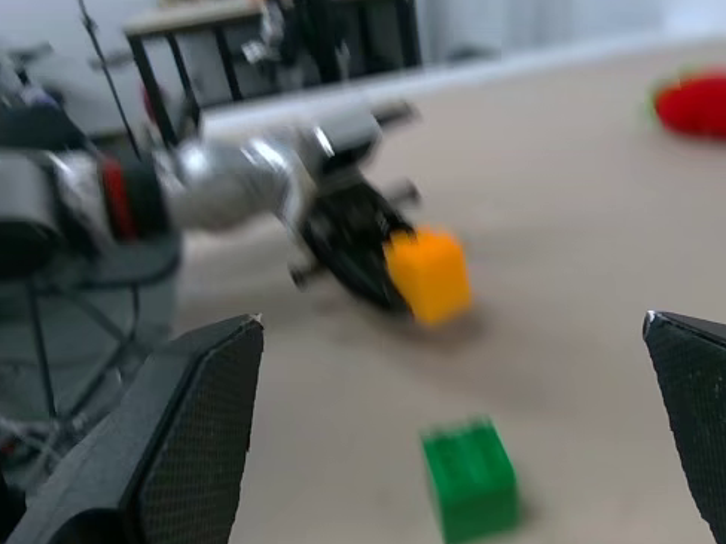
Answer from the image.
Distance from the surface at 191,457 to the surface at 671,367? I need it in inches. 2.8
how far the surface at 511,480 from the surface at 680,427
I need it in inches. 5.4
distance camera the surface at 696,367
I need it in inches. 3.2
